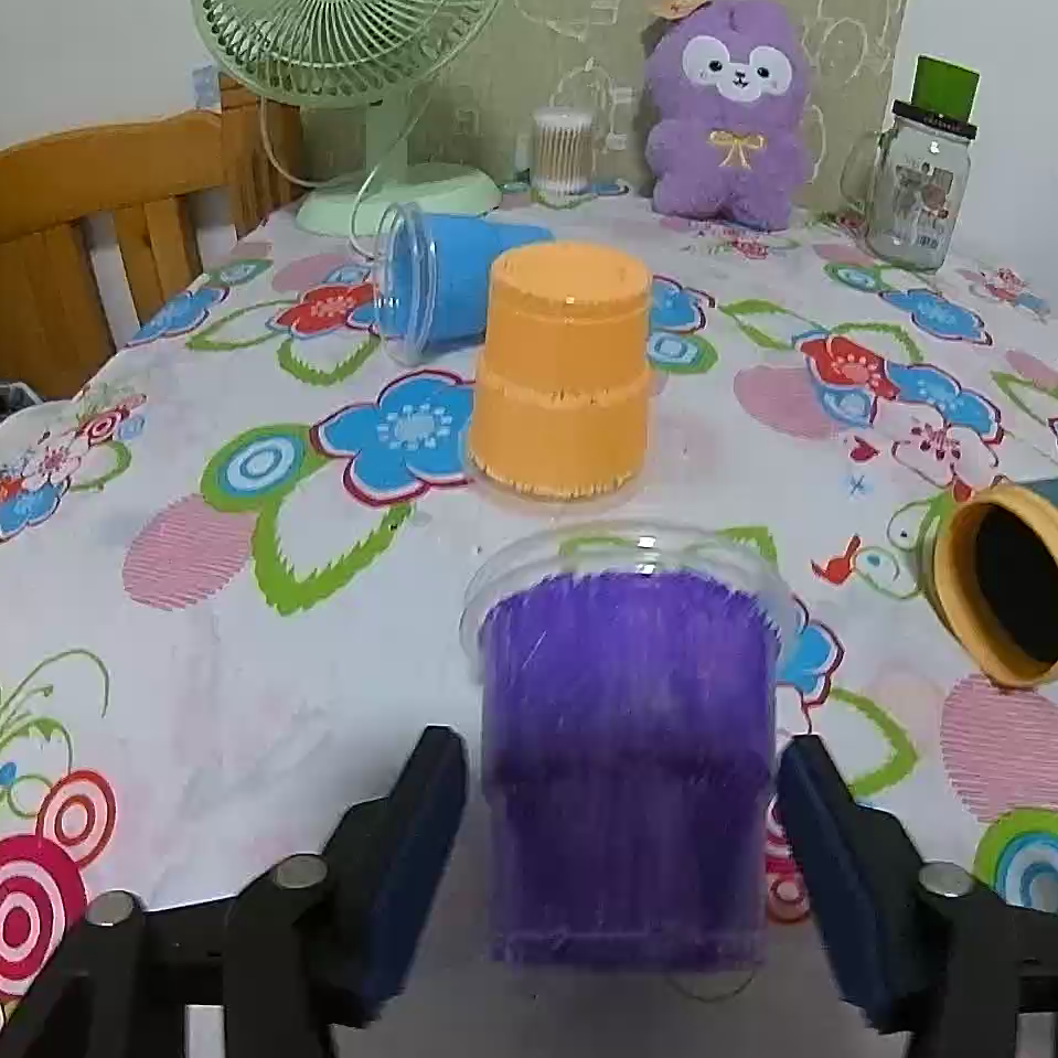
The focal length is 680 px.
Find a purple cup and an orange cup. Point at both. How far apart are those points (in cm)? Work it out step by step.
Purple cup: pixel (624, 767), depth ≈ 11.3 cm
Orange cup: pixel (563, 385), depth ≈ 20.8 cm
Gap across the image ≈ 9.3 cm
Depth gap = 20.8 - 11.3 = 9.5 cm
Straight-line distance = √(gap across the image² + depth gap²) = √(9.3² + 9.5²) = 13.3 cm
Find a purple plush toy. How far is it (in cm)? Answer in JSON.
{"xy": [724, 117], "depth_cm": 44.7}
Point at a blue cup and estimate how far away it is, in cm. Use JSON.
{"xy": [444, 286], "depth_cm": 27.6}
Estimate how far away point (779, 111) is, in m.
0.448
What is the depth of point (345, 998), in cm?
6.3
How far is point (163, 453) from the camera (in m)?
0.249
